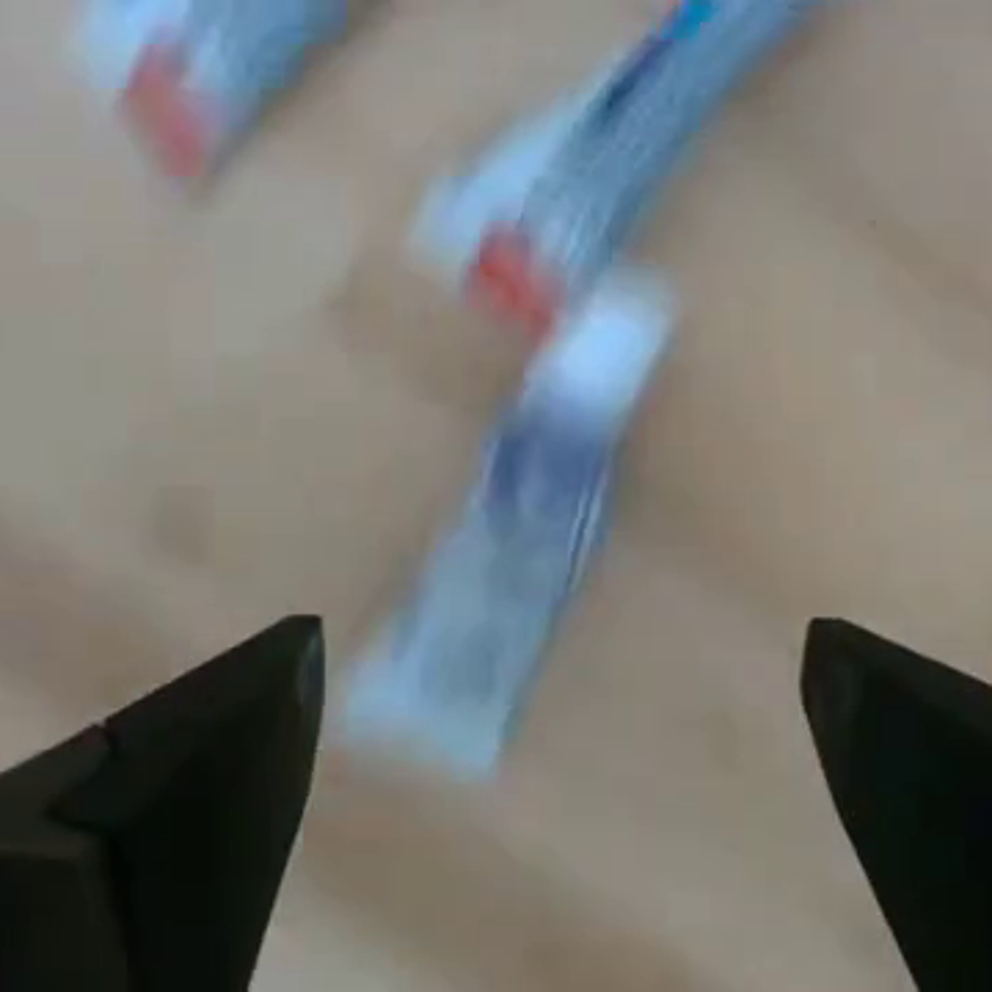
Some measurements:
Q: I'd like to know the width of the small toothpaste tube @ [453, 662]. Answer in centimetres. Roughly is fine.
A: Something like 3 centimetres.
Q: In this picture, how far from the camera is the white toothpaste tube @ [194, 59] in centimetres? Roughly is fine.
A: About 16 centimetres.
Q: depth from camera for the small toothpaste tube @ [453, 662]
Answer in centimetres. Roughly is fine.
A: 17 centimetres or so.
